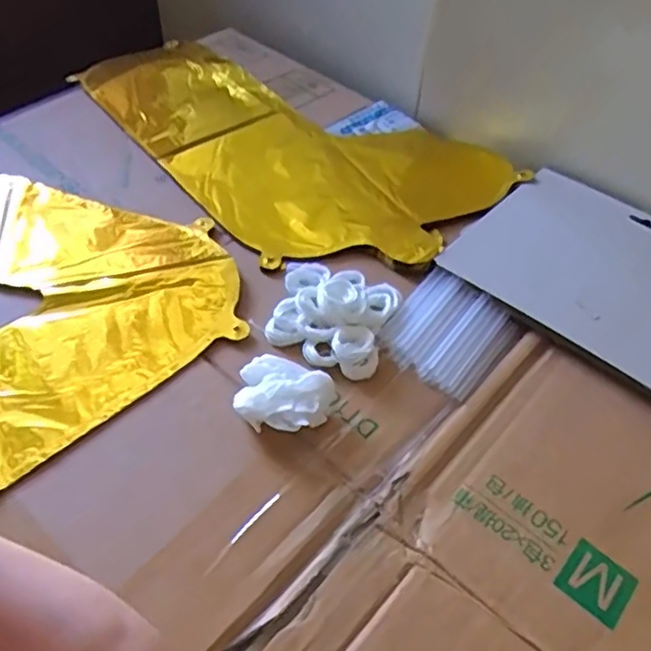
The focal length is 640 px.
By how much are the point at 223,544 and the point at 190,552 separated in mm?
17

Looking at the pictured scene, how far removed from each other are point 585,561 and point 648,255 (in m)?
0.26

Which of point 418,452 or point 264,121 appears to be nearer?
point 418,452

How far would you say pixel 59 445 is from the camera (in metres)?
0.36

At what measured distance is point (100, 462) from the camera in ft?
1.17

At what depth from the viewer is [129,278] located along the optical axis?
440mm

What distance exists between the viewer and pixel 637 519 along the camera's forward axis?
353mm

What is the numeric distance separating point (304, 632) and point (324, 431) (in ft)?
0.37

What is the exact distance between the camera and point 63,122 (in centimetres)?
57.8

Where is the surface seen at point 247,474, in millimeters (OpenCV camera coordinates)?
(-44, 84, 357)

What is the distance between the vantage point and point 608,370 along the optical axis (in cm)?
41.7

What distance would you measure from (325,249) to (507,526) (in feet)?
0.76

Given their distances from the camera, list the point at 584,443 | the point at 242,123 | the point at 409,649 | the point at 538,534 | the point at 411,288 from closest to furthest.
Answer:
the point at 409,649, the point at 538,534, the point at 584,443, the point at 411,288, the point at 242,123

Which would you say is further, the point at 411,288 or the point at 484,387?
the point at 411,288

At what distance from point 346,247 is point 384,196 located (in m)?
0.07

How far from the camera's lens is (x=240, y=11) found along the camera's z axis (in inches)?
48.60

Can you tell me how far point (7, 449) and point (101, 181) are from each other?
25.1cm

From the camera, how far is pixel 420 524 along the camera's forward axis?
34.3 centimetres

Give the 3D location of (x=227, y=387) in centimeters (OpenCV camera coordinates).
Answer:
(-6.1, 3.8, 39.6)

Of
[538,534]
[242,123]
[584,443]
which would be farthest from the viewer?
[242,123]

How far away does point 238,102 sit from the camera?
0.61 m

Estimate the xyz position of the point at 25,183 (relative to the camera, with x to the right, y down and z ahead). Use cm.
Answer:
(-23.8, -11.2, 50.4)

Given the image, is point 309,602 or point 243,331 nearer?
point 309,602
